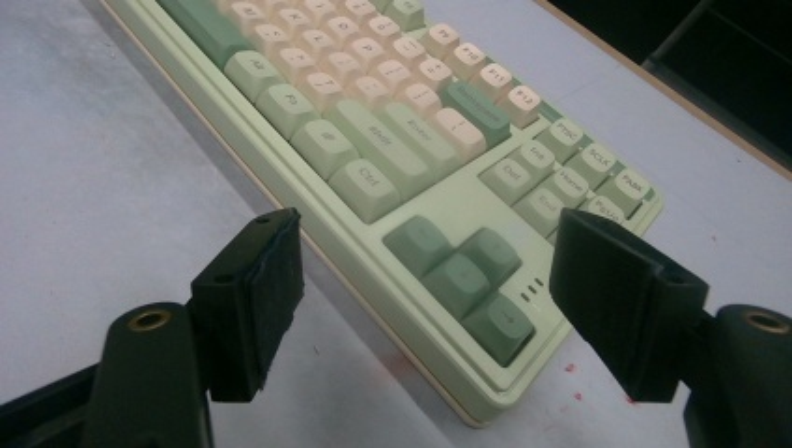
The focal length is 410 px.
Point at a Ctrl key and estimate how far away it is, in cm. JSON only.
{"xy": [361, 183], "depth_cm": 14.5}
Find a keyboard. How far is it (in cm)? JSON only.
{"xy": [389, 133], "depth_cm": 16.5}
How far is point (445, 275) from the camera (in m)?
0.132
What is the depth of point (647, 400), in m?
0.073
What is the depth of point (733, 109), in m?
1.315
